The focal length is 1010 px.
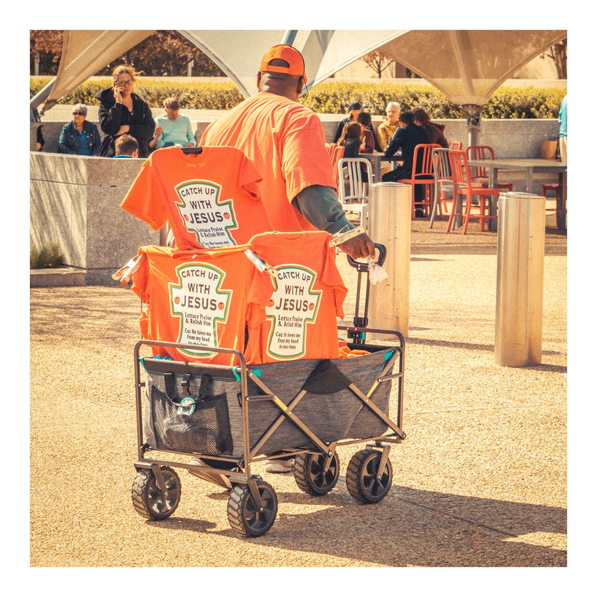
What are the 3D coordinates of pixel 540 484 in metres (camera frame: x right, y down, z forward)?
(1.14, 0.87, 4.74)

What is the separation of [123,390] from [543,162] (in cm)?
1090

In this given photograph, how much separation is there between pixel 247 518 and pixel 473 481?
1.28 metres

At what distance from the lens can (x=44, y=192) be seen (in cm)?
1106

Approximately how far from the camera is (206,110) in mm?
27219

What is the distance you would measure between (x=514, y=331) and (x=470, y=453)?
210cm

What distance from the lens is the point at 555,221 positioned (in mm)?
16984

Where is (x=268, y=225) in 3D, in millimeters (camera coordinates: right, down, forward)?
(-127, -312, 4297)

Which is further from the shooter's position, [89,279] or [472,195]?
[472,195]

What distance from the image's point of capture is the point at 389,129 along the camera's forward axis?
61.6 ft

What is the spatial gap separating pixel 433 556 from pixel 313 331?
104cm

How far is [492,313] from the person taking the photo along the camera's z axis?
912cm

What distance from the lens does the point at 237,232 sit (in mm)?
4250

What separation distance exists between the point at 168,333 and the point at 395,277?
3.97 meters

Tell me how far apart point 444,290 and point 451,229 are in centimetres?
537

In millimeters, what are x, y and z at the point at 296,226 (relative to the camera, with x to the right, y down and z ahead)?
(-9, -321, 4480)

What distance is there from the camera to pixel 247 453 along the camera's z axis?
3.95 meters

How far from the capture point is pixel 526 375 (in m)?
6.89

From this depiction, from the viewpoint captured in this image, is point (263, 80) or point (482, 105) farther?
point (482, 105)

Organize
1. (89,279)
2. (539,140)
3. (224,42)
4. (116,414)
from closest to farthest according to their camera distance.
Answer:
(116,414) → (89,279) → (224,42) → (539,140)

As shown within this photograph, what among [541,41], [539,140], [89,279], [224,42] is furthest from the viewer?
[539,140]

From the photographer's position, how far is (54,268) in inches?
423

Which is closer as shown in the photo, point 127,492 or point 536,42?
point 127,492
